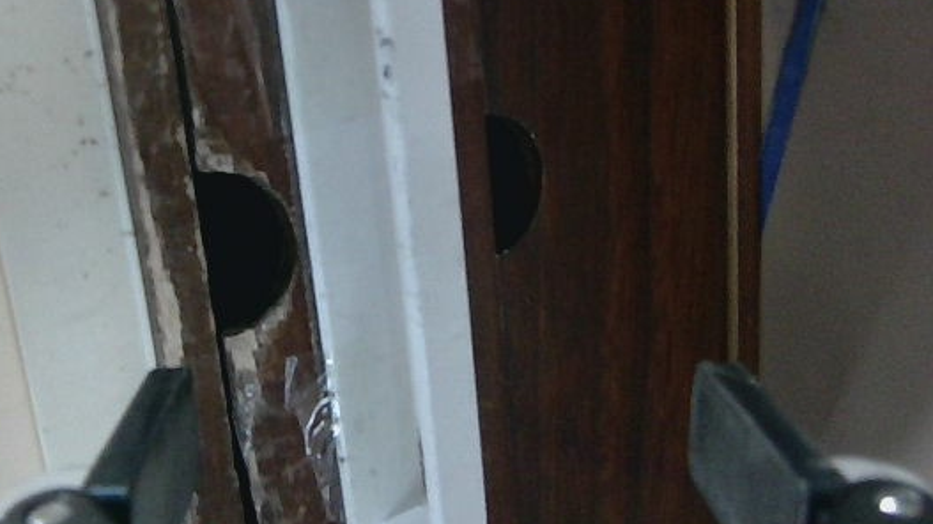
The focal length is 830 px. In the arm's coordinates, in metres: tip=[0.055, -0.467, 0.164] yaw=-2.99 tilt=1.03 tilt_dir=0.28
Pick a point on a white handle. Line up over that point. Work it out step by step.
White handle: pixel (377, 312)
Going straight down, the gripper lands at: (926, 207)
Gap right in the picture ≈ -0.041 m
Gap up in the picture ≈ -0.008 m
Picture right, in the arm's axes = (cos(yaw), sin(yaw)) = (cos(-2.99), sin(-2.99)) = (-0.989, -0.151)
Picture up, in the arm's axes = (-sin(yaw), cos(yaw)) = (0.151, -0.989)
Move = gap right × picture right + gap up × picture up = -0.041 × (-0.989, -0.151) + (-0.008) × (0.151, -0.989) = (0.039, 0.014) m
New position = tip + move = (0.055, -0.467) + (0.039, 0.014) = (0.094, -0.453) m
Length of the move = √(0.039² + 0.014²) = 0.041 m
Lined up to begin with (within 0.02 m)? 0.041 ≥ 0.02, so no
